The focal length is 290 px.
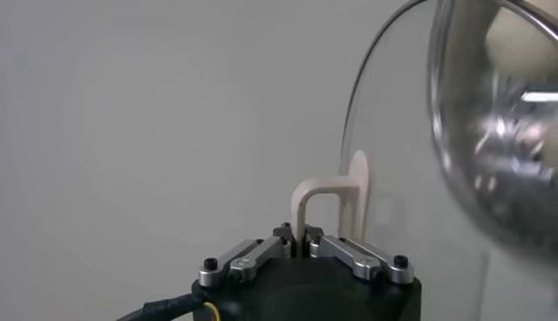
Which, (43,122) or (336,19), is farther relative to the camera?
(43,122)

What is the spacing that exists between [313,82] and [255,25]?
0.137 meters

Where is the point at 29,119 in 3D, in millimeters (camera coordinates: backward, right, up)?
(-565, -504, 86)

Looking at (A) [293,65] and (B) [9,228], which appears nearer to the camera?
(A) [293,65]

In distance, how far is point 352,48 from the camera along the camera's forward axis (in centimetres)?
48.3

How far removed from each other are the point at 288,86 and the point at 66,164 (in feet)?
1.572

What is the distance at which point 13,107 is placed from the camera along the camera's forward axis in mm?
562

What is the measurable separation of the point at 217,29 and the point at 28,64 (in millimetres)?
375

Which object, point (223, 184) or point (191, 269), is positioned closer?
point (223, 184)

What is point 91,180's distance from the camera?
58.5 centimetres

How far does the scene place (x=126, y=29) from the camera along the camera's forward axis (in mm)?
506

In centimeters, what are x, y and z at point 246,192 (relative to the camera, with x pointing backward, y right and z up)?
(-56.1, -6.9, -5.7)

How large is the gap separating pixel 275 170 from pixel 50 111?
0.458 meters

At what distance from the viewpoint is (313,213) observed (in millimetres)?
563

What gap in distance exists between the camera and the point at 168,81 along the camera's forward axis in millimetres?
523

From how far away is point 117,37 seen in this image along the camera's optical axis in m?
0.511

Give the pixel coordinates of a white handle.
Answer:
(329,185)

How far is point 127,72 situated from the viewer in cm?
52.6
